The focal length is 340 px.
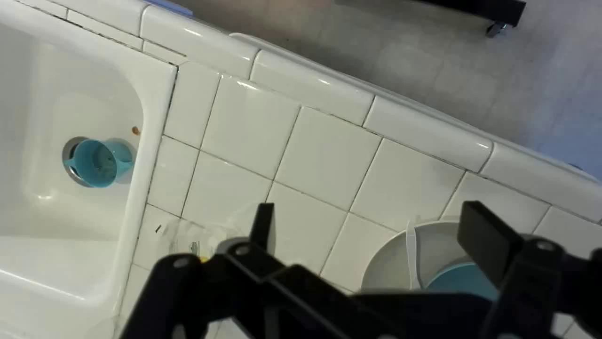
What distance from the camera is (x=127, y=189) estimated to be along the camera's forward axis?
1.758 feet

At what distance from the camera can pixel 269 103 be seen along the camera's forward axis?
44.4cm

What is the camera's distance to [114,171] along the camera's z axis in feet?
1.709

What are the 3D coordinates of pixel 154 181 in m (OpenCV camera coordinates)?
(-0.216, 0.015, 0.505)

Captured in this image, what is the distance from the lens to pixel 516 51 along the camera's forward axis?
110.5 cm

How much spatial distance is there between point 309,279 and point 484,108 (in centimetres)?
125.9

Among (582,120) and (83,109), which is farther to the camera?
(582,120)

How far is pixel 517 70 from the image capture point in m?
1.119

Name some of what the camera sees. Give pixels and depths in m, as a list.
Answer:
- plate (387, 263): 0.462 m
- blue cup (97, 163): 0.524 m
- bowl (460, 281): 0.452 m

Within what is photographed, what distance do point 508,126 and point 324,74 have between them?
39.25 inches

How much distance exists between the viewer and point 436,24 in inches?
44.03

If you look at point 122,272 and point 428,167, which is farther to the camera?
point 122,272

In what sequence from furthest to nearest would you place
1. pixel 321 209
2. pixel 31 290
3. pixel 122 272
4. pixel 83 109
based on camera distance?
pixel 31 290, pixel 122 272, pixel 83 109, pixel 321 209

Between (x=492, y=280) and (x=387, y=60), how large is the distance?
1.141m

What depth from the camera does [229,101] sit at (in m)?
0.452

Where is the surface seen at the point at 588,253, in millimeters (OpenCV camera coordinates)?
(358, 103, 433)

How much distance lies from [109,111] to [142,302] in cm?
49.2

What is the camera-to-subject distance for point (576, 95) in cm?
111.1
